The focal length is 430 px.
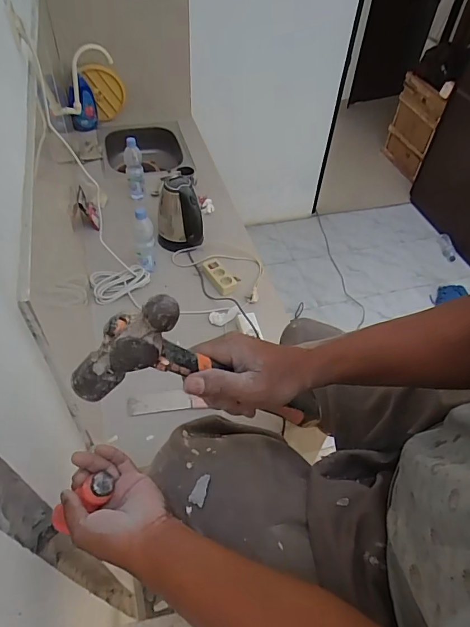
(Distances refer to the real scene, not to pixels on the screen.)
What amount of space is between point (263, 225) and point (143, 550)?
259.6 centimetres

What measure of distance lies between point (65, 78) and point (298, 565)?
2.107m

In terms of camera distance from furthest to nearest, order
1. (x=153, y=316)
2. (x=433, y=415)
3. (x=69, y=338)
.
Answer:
(x=69, y=338)
(x=433, y=415)
(x=153, y=316)

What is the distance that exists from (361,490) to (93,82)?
6.537ft

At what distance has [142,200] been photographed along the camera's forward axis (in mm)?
1710

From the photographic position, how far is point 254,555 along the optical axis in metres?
0.421

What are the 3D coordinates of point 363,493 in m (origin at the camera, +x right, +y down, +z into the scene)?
(0.139, 0.193, 0.459)

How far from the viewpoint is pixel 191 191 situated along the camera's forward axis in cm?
136.6

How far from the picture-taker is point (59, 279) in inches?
51.77

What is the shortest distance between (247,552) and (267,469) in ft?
0.343

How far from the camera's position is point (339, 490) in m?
0.486

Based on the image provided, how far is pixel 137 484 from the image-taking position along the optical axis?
18.10 inches

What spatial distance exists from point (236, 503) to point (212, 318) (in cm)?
86.2

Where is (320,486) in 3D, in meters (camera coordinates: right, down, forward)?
(0.101, 0.205, 0.507)

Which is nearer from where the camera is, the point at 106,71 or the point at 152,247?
the point at 152,247

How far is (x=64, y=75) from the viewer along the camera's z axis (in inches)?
73.83

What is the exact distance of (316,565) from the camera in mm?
410

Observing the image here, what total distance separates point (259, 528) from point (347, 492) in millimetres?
110

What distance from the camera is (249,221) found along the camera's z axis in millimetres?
2802

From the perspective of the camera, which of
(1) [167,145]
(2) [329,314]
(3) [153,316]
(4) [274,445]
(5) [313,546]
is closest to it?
(3) [153,316]

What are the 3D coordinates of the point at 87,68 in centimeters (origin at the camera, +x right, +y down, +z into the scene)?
(-61.1, -101.0, 176.2)

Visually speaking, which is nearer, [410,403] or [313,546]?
[313,546]

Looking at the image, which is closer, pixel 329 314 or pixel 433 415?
pixel 433 415
